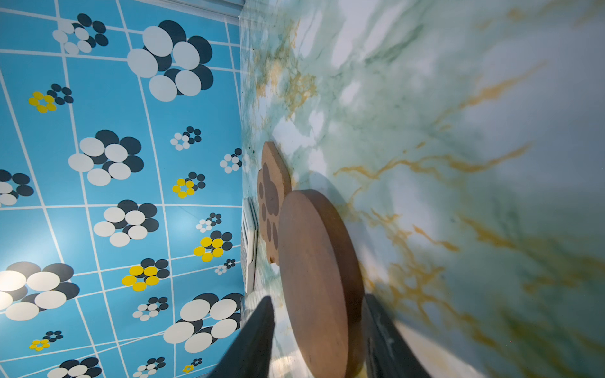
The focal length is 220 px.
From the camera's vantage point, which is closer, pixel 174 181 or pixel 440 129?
pixel 440 129

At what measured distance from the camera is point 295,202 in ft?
0.47

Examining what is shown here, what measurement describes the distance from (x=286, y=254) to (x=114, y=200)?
51.8 centimetres

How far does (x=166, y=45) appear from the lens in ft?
1.45

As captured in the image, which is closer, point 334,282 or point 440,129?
point 440,129

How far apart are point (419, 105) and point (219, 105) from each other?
522 mm

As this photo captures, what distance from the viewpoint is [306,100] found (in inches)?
5.64

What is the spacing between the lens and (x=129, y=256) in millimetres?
556

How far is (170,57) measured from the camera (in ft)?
1.47

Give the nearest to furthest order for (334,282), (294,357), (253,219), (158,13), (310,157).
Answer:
(334,282) < (310,157) < (294,357) < (253,219) < (158,13)

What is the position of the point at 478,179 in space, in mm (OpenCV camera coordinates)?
(44, -2, 51)

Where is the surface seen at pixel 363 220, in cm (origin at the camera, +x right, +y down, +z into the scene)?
(2.8, 1.3, 9.6)

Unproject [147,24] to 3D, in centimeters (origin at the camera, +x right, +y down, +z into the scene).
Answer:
(-28.9, -28.9, 42.0)

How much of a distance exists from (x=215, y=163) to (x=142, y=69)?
216 mm

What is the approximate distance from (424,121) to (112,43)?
568 mm

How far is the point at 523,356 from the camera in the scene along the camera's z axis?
4.5 cm

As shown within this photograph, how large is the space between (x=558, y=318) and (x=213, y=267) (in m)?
0.71

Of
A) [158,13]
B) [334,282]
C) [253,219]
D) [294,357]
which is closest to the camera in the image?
[334,282]

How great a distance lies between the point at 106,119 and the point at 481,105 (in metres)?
0.60

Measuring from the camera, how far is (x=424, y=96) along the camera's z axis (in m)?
0.06

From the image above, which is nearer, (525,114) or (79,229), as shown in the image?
(525,114)

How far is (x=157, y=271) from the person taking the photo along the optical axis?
1.955 ft

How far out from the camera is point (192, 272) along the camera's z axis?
63.2 cm
